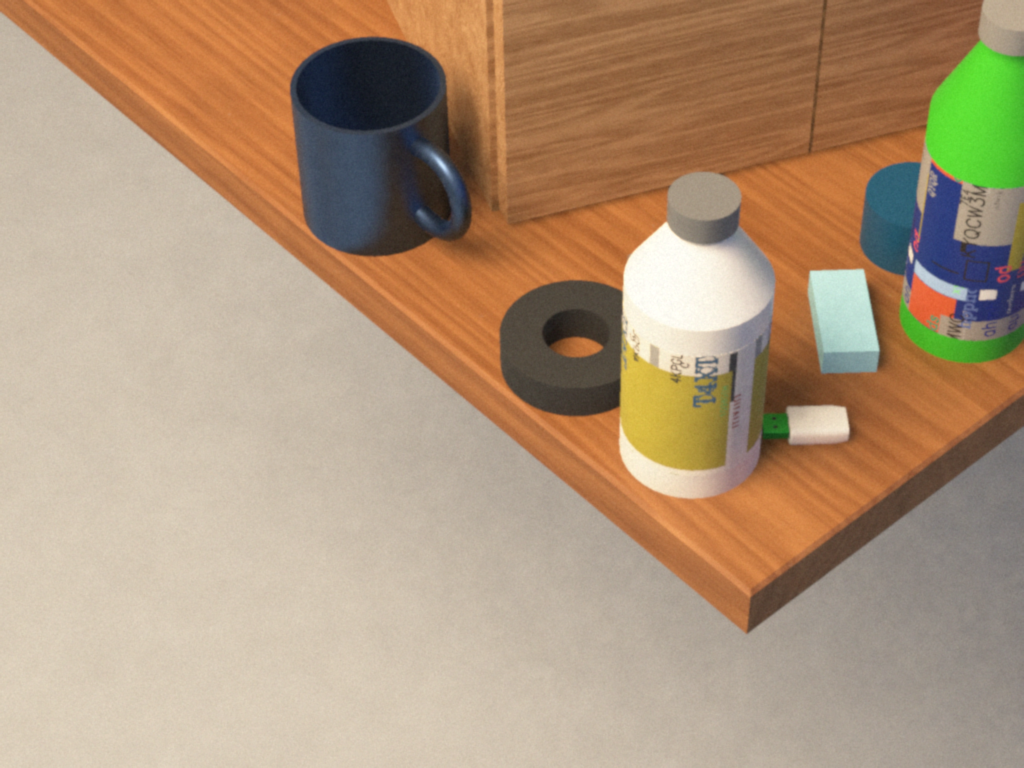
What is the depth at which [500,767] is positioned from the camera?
1930mm

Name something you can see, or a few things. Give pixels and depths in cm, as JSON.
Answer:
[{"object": "mug", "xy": [376, 168], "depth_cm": 107.4}]

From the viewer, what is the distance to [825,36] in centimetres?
110.8

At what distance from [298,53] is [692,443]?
0.382 metres

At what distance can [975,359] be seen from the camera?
1.055 metres

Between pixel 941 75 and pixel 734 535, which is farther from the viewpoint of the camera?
pixel 941 75

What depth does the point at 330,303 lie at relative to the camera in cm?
233.4

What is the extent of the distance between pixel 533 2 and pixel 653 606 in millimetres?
1090

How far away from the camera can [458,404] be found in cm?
223.0

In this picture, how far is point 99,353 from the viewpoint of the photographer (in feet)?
7.507

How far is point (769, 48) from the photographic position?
3.614 ft

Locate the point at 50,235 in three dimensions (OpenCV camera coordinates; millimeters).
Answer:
(-497, -160, 2414)

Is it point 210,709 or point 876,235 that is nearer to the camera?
point 876,235

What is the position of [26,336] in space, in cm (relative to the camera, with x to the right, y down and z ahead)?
(-49.9, -4.9, 230.7)

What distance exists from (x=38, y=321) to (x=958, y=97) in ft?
4.974

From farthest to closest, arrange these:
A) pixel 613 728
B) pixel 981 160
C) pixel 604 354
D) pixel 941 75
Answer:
pixel 613 728, pixel 941 75, pixel 604 354, pixel 981 160

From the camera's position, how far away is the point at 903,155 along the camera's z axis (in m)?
1.162

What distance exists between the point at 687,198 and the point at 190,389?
1.396m
